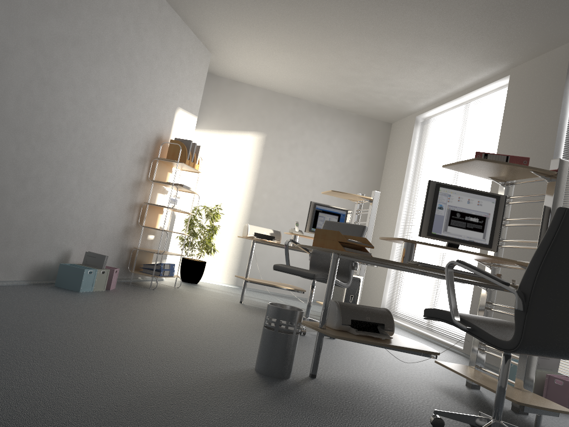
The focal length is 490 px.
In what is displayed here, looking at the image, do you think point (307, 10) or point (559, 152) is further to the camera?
point (307, 10)

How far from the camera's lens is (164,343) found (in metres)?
2.88

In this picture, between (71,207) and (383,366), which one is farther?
(71,207)

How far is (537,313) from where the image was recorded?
193 cm

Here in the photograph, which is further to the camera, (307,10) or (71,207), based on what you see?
(307,10)

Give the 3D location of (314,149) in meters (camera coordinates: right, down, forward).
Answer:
(0.46, -0.99, 7.56)

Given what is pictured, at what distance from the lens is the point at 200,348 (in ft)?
9.65

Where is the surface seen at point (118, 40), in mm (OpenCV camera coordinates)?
(-1529, -1585, 4528)

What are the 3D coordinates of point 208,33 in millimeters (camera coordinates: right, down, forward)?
(-891, -2118, 5788)

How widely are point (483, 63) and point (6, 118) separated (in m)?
4.45

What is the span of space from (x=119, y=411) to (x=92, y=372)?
0.43m

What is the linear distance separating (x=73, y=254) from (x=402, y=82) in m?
4.23

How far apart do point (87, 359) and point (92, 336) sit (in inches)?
18.5

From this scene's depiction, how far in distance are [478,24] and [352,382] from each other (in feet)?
11.1

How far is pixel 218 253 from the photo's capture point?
7182mm

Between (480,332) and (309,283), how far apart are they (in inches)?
215

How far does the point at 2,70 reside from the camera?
3377 mm

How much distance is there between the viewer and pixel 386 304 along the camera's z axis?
6908 mm

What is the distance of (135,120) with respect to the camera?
5.03 metres

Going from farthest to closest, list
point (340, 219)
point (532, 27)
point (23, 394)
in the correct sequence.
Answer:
1. point (340, 219)
2. point (532, 27)
3. point (23, 394)

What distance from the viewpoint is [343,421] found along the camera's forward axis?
2.14 meters

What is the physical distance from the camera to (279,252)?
7.39 metres

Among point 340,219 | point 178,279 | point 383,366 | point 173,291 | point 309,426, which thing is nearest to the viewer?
point 309,426
